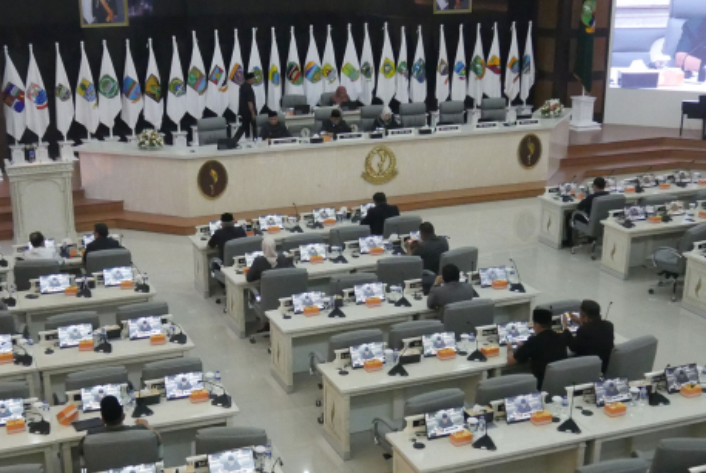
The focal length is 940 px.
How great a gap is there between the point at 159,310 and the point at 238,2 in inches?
449

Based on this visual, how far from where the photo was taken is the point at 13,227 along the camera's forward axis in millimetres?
14866

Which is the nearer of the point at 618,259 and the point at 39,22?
the point at 618,259

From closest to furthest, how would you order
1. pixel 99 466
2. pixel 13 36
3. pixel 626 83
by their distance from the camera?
pixel 99 466
pixel 13 36
pixel 626 83

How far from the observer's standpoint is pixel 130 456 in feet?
22.8

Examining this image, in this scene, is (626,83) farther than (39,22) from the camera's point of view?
Yes

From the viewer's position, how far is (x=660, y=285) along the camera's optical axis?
13.3m

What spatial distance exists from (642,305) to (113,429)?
317 inches

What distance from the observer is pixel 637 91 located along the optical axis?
885 inches

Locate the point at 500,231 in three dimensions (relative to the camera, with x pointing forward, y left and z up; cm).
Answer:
(1567, -240, 6)

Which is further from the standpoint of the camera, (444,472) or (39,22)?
(39,22)

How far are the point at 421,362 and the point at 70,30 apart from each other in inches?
483

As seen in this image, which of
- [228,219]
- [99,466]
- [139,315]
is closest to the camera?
[99,466]

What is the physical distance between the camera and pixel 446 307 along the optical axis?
31.9 ft

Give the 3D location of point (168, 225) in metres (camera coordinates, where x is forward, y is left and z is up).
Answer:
(15.30, 3.02, 0.18)

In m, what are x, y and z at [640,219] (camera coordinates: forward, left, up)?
(13.67, -4.04, 0.22)

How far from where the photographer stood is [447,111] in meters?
19.1

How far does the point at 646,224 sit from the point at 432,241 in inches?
146

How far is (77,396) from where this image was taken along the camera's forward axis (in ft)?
25.3

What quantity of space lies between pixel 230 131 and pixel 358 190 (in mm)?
2873

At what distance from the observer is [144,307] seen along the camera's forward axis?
9673 mm

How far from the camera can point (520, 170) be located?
1784cm

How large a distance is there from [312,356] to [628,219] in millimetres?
5802
